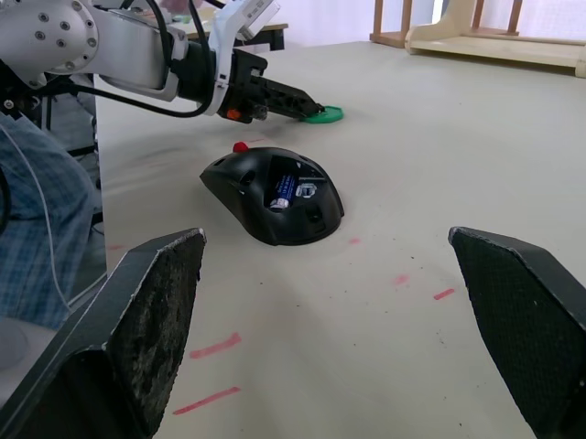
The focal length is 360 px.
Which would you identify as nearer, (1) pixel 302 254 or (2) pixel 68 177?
(1) pixel 302 254

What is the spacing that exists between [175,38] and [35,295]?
704 millimetres

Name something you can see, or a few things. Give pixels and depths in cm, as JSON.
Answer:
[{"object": "blue battery", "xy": [281, 191], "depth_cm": 20.6}]

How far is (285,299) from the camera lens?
0.157 meters

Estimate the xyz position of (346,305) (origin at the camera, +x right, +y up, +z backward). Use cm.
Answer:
(2.2, -3.9, -15.2)

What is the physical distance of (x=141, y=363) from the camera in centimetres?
6.3

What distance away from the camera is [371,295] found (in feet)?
0.509

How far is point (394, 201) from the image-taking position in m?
0.223

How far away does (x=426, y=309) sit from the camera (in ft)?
0.480

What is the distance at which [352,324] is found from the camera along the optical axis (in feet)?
0.467

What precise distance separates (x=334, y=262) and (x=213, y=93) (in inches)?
7.60

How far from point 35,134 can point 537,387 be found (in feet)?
2.948

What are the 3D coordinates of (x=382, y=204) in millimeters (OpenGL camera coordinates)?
(54, 5, -222)

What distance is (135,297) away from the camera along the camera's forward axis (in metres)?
0.062

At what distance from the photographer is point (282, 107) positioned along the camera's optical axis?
1.122ft

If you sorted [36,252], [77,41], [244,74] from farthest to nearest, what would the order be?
[36,252] > [244,74] > [77,41]

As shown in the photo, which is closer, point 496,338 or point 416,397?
point 496,338

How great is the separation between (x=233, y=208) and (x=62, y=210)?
2.416ft
